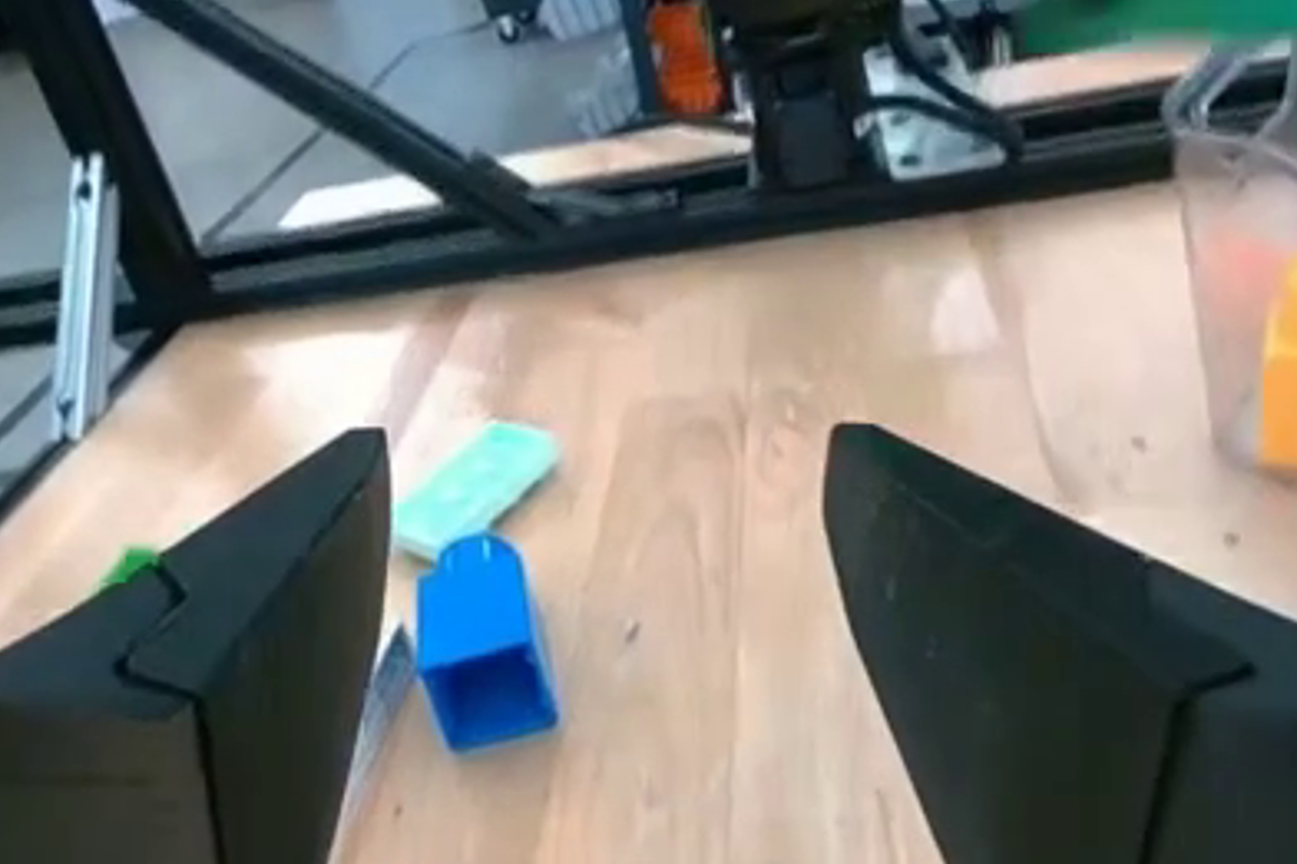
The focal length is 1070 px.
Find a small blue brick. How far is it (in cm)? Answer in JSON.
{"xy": [478, 624], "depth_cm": 28.5}
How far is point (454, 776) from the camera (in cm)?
28.2
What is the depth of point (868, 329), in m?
0.418
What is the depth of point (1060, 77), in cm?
54.8
